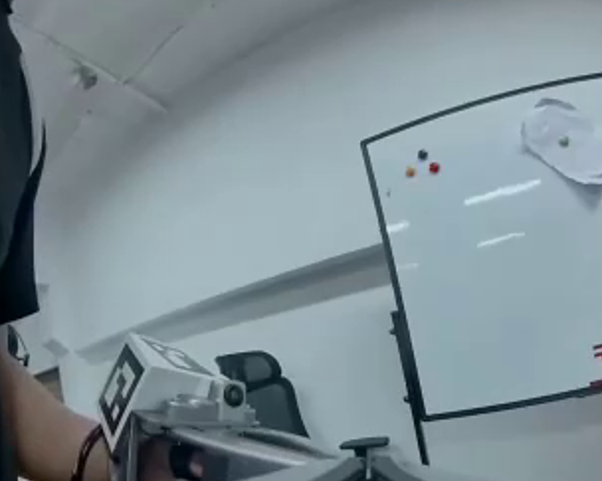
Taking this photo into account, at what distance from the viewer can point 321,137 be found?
1588 millimetres

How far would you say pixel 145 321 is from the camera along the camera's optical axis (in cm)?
196.7

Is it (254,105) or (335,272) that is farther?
(254,105)

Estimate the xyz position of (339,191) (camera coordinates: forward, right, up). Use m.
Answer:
(1.452, 0.179, 0.240)

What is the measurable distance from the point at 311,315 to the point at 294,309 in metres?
0.11

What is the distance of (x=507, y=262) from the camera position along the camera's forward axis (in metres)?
0.66

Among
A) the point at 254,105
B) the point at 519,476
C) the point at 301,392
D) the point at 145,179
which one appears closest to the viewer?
the point at 519,476

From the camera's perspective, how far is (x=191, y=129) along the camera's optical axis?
2157 millimetres

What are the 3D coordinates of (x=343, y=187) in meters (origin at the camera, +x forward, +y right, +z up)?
(1.448, 0.197, 0.259)

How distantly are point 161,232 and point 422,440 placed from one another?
6.534 ft

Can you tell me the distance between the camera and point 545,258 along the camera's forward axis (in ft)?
1.99

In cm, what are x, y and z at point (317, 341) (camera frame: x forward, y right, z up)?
(138.9, 7.1, -48.3)

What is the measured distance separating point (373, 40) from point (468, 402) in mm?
1876

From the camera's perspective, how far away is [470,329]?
0.67 m

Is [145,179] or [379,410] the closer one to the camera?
[379,410]

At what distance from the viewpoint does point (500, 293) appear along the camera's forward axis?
0.65m

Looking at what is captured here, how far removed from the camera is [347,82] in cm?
161.1

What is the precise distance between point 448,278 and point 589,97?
714 mm

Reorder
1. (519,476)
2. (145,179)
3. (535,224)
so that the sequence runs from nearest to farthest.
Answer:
(535,224) < (519,476) < (145,179)

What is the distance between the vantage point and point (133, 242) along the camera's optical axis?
221.1 centimetres

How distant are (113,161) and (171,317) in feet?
5.54

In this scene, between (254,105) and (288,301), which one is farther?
(254,105)

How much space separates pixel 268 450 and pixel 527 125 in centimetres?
97.9
